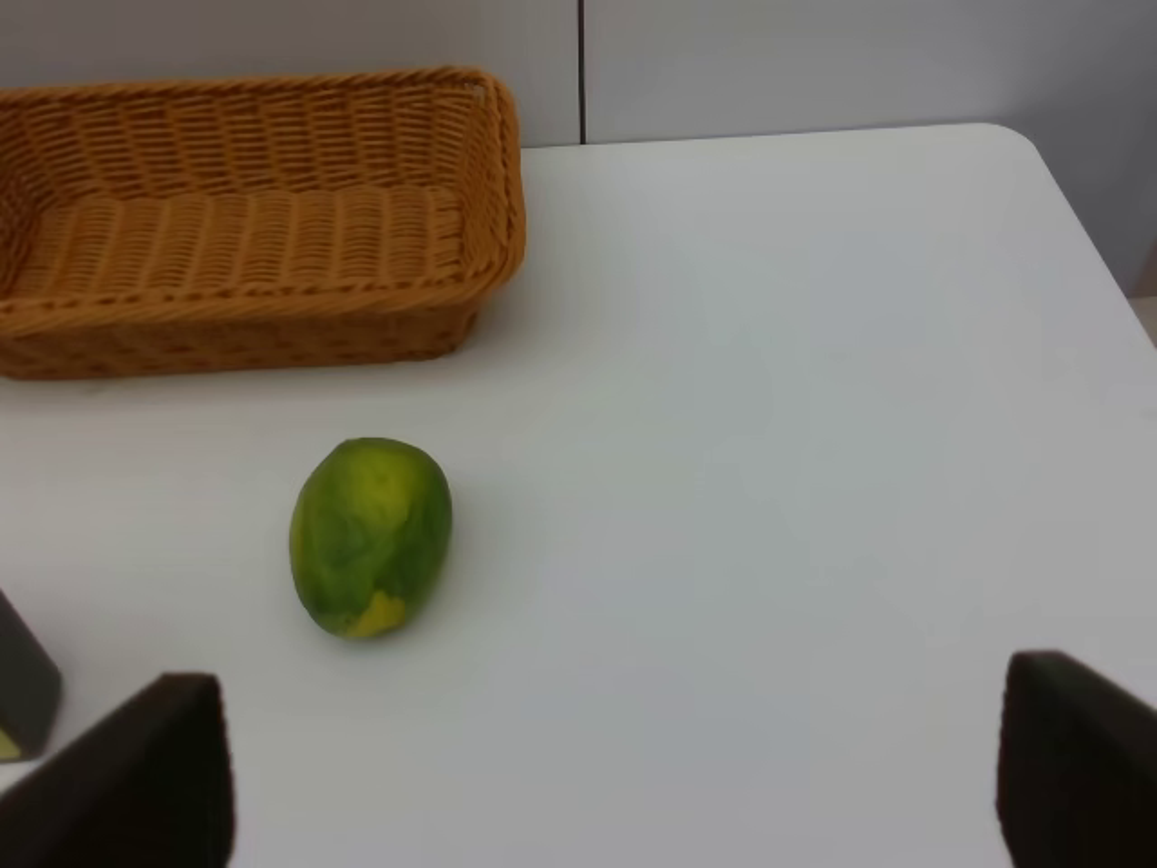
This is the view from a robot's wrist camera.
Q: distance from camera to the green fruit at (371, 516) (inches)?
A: 16.1
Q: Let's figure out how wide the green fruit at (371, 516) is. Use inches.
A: 2.4
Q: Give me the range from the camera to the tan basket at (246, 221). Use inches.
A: 24.5
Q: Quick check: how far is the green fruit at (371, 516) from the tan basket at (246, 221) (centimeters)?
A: 28.3
